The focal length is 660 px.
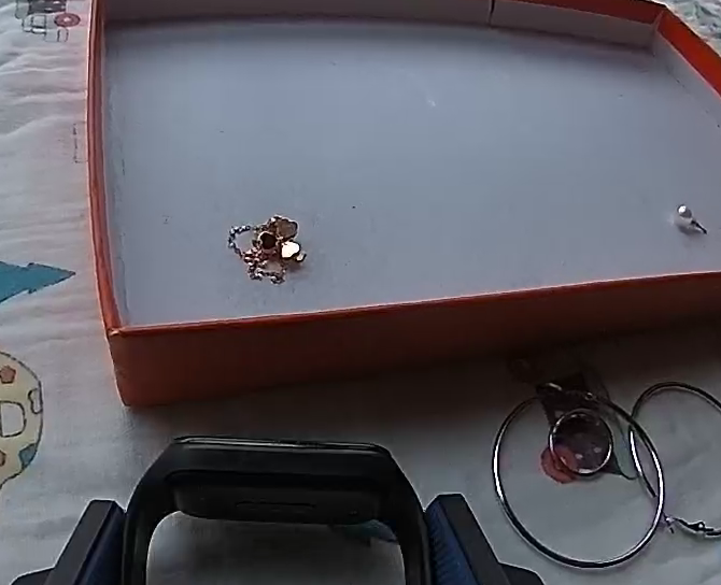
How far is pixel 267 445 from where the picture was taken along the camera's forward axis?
11.7 cm

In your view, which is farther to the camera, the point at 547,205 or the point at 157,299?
the point at 547,205

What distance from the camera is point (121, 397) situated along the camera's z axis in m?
0.142

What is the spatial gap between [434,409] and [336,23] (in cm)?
18.8

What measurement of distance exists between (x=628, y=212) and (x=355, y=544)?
0.538 ft

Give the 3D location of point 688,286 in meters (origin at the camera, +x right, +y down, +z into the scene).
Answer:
(0.095, -0.003, 0.174)

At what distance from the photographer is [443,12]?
0.973ft

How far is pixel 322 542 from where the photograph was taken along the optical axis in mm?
135

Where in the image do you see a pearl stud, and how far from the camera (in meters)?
[689,218], 0.234 meters

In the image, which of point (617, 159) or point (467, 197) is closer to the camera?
point (467, 197)

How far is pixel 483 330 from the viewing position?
0.526 feet

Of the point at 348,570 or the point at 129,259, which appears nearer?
the point at 348,570

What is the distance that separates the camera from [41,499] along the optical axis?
0.126 m

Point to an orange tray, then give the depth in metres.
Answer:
(383, 343), 0.150 metres

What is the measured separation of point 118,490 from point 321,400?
52mm

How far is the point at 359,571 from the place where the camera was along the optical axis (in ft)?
0.434

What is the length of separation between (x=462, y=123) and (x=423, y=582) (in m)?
0.177

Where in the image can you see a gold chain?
(270,246)

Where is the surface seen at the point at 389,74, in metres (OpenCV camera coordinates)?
(0.013, -0.087, 0.256)

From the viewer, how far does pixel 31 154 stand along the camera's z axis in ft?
0.631
